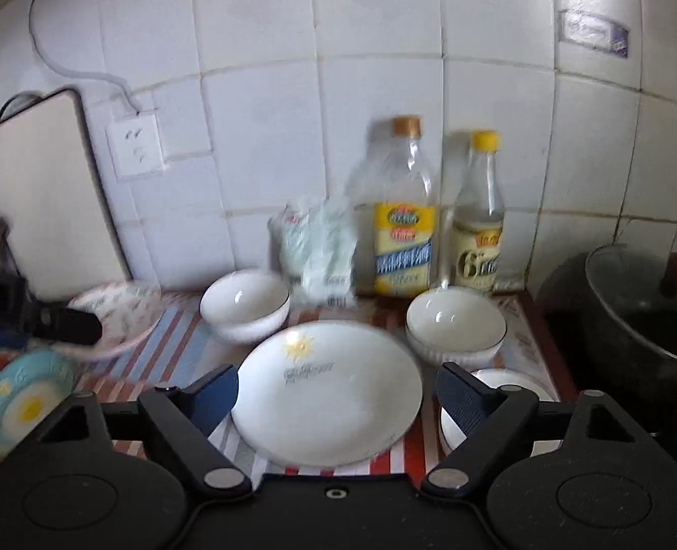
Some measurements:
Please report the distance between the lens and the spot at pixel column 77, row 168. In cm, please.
~46.5 cm

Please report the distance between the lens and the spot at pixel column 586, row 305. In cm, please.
~38.7 cm

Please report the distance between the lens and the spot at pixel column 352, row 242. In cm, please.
~50.7 cm

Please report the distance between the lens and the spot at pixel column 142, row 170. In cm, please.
~48.4 cm

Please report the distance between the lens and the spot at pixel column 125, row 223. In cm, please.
~53.9 cm

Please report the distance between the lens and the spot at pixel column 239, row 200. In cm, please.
~51.1 cm

